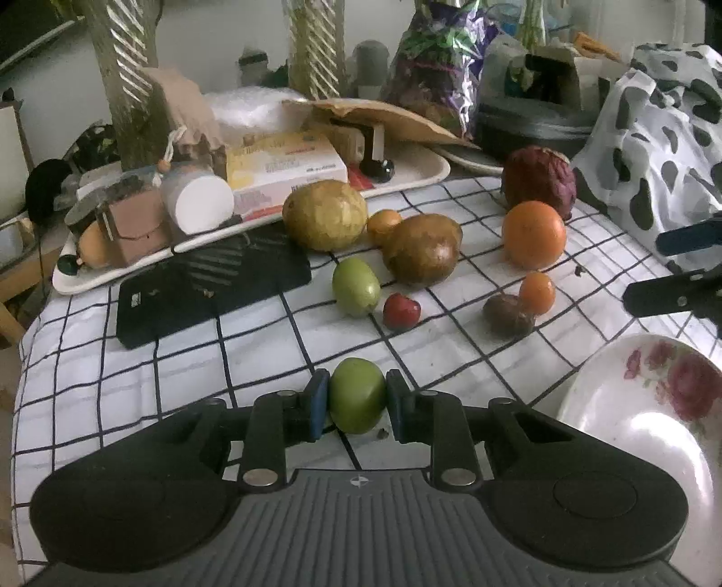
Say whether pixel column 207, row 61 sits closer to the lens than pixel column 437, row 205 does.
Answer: Nope
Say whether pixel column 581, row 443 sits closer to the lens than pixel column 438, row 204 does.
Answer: Yep
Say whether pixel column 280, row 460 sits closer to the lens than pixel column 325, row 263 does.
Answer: Yep
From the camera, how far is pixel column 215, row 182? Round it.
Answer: 24 cm
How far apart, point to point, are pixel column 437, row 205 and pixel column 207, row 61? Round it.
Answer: 75 cm
